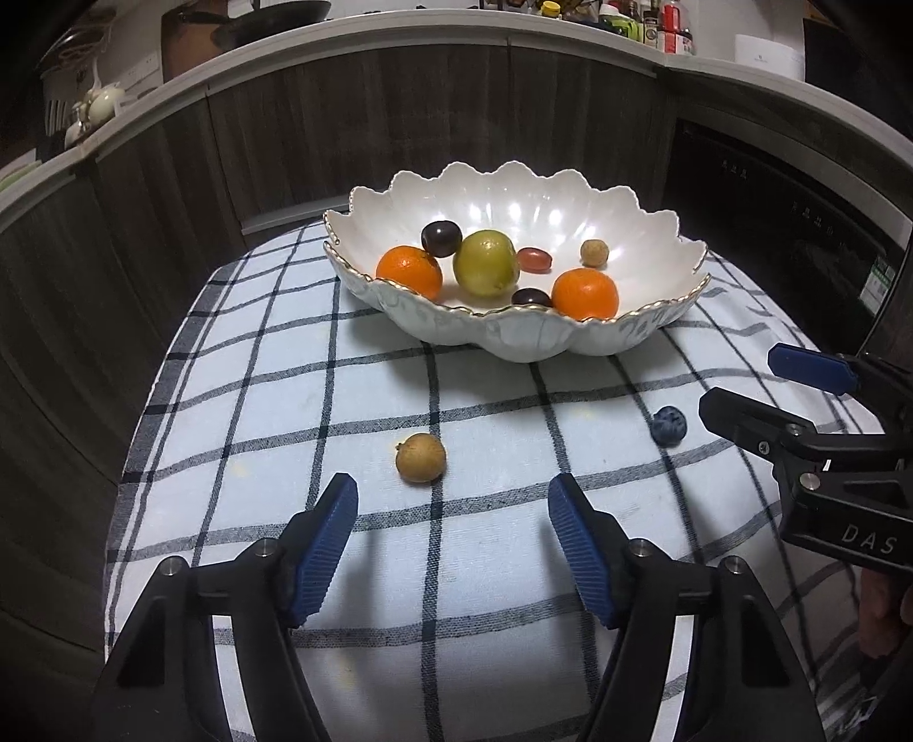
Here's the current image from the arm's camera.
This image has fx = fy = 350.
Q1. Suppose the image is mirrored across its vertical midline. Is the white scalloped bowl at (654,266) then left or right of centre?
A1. left

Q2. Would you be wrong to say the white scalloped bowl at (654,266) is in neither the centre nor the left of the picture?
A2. no

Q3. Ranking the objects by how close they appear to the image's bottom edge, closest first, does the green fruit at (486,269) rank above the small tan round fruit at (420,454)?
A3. no

